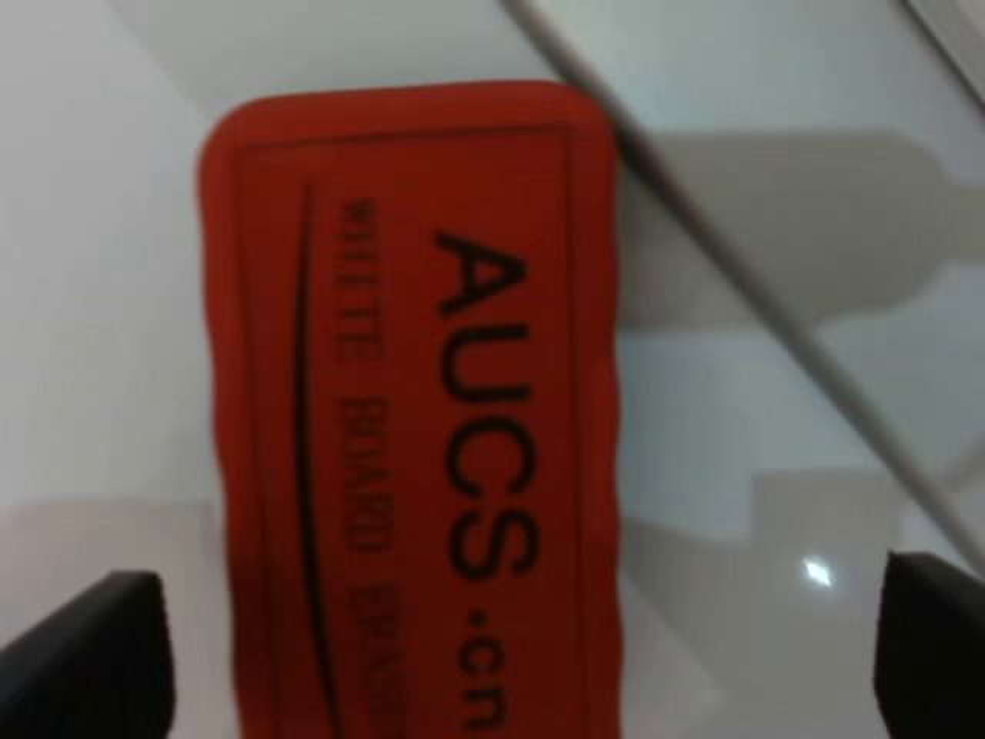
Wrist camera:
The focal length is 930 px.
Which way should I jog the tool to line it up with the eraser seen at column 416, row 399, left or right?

Looks like left.

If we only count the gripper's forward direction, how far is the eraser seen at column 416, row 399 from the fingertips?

Roughly 22 millimetres.

